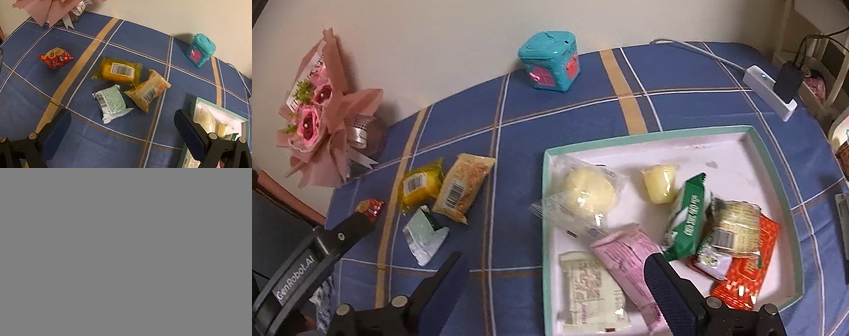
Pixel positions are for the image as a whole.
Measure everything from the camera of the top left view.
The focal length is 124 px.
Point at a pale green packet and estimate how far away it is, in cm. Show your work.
Position in the image: (111, 102)
Endpoints: (107, 87), (118, 117)
Size in pixels = sqrt((118 - 107)**2 + (117 - 87)**2) = 32 px
True size ~ 6.7 cm
Depth = focal length * true size / size in pixels = 124 * 6.7 / 32 = 26.0 cm
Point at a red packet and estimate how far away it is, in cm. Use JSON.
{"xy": [55, 57], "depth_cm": 27.4}
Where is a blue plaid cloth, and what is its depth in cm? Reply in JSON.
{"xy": [114, 153], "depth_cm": 21.0}
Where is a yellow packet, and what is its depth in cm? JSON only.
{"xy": [118, 71], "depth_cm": 26.3}
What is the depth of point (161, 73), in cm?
33.0
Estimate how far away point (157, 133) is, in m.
0.24
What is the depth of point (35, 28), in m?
0.39
